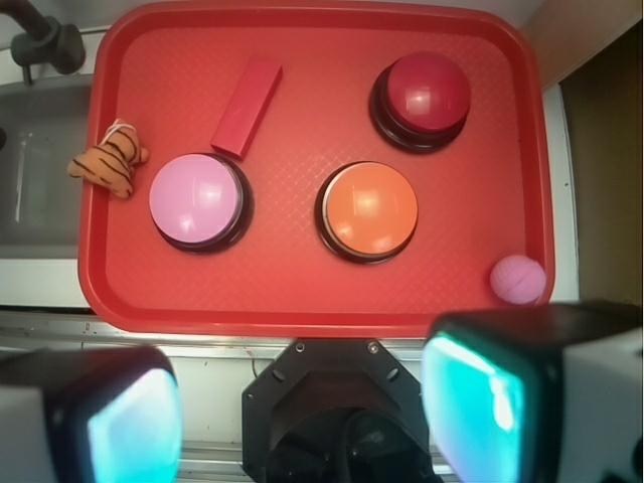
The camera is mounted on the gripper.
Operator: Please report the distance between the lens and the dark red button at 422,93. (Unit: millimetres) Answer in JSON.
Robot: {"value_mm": 257}
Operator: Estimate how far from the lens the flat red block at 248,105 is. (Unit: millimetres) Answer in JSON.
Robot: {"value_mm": 278}
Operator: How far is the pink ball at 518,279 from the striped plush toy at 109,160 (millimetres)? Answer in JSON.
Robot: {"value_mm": 341}
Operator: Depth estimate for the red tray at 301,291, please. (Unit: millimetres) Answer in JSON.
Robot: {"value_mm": 283}
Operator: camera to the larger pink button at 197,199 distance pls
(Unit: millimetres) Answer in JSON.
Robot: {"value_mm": 252}
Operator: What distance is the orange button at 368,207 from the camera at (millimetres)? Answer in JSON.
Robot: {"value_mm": 254}
